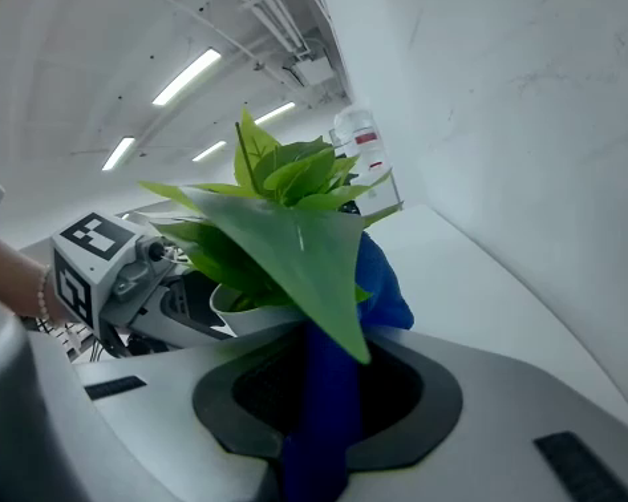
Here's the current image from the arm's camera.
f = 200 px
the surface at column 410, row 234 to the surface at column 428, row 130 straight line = 20.1 centimeters
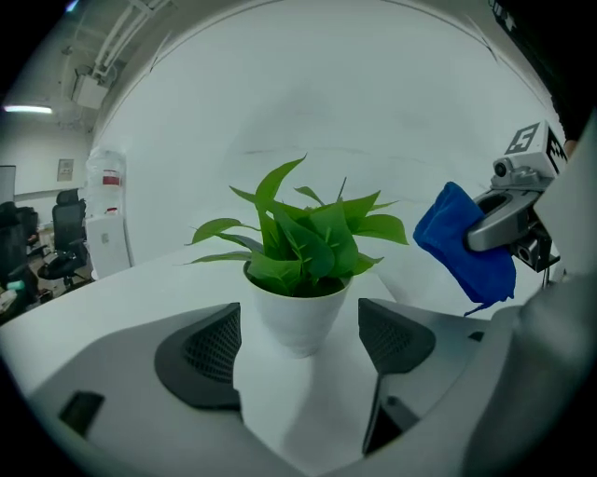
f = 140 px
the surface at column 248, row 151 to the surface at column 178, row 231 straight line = 42.6 centimeters
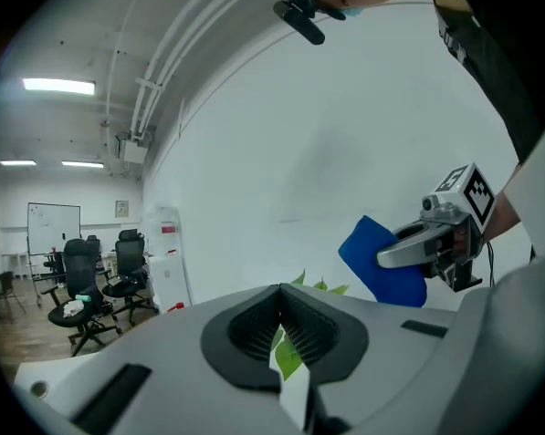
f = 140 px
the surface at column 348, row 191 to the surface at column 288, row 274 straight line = 34.7 centimeters
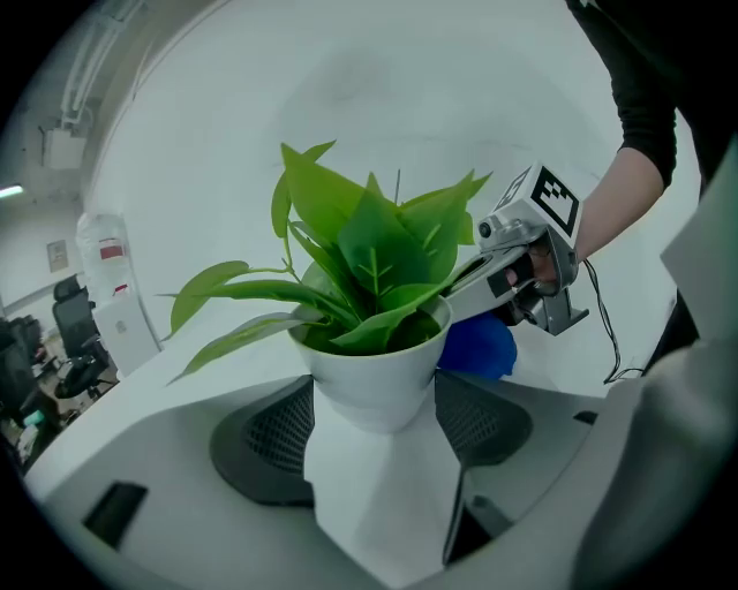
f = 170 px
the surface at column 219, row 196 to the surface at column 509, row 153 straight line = 67.1 centimeters
